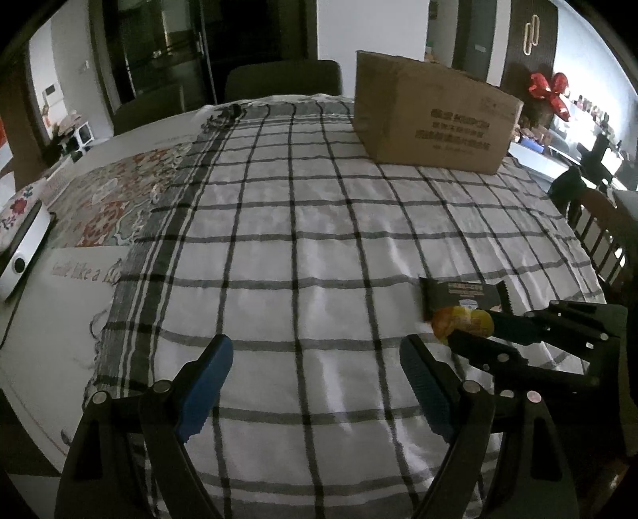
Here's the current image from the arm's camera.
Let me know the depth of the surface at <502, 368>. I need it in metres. Depth: 0.094 metres.
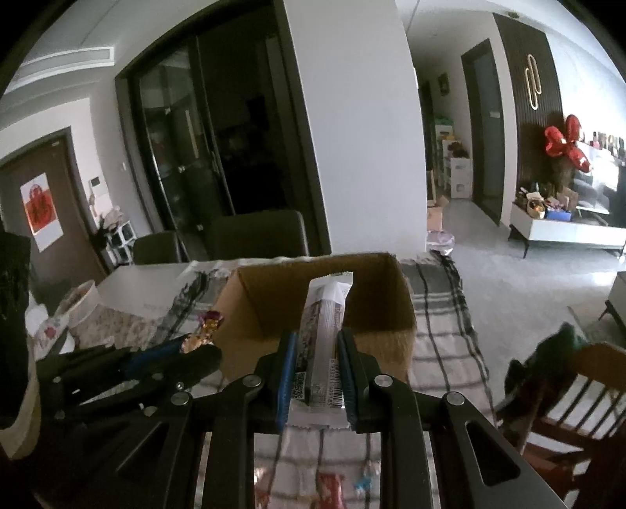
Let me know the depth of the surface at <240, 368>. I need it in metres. Depth: 0.247 metres.
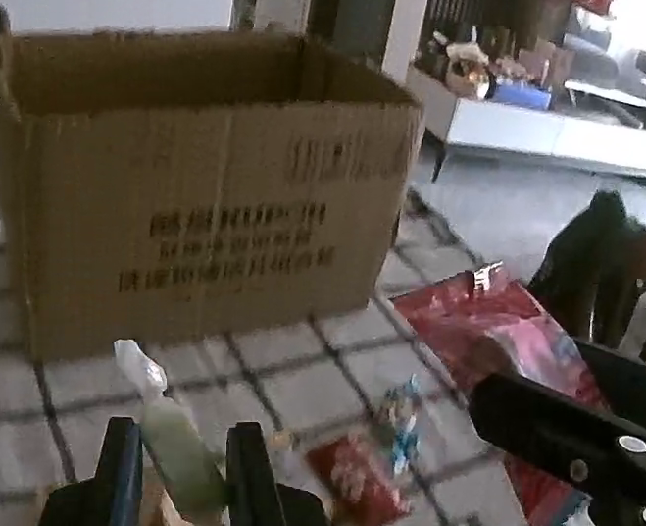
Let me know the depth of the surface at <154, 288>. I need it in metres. Depth: 0.311 metres.
